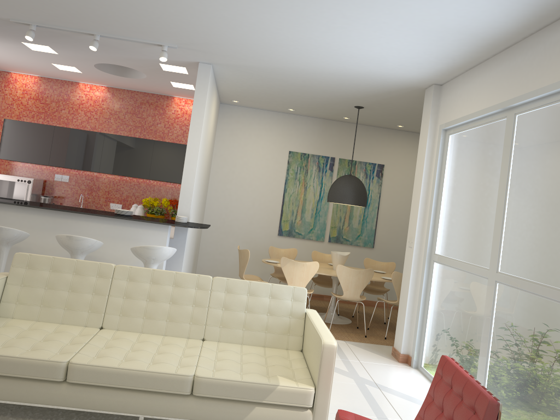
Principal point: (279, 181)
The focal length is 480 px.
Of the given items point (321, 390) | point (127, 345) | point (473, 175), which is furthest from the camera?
point (473, 175)

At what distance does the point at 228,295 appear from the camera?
12.8ft

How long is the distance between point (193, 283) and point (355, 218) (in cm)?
513

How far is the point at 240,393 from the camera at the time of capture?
3062 millimetres

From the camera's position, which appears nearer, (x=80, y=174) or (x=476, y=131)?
(x=476, y=131)

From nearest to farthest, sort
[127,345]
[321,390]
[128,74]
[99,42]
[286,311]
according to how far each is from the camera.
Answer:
1. [321,390]
2. [127,345]
3. [286,311]
4. [99,42]
5. [128,74]

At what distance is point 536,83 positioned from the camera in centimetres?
370

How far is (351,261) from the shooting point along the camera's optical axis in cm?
859

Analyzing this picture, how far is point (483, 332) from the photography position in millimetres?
4061

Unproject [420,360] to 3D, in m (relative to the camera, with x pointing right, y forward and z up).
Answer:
(1.52, 5.23, -1.94)

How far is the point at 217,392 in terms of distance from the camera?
3.05 m

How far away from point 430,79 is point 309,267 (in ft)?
9.06

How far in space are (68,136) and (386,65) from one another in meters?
5.39

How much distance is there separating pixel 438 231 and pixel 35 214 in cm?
435

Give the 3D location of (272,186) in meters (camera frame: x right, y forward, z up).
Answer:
(-0.13, 8.52, -0.08)

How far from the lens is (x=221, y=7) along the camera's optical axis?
4182 millimetres

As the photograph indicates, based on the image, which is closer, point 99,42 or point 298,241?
point 99,42

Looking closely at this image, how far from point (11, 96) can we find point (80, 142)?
154 cm

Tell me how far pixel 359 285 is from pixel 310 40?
10.8 feet

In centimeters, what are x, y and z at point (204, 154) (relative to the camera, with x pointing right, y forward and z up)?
(-105, 673, 37)

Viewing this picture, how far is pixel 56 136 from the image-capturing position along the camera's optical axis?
7918mm

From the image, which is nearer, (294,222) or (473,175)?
(473,175)

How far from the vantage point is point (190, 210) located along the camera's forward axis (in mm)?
5944
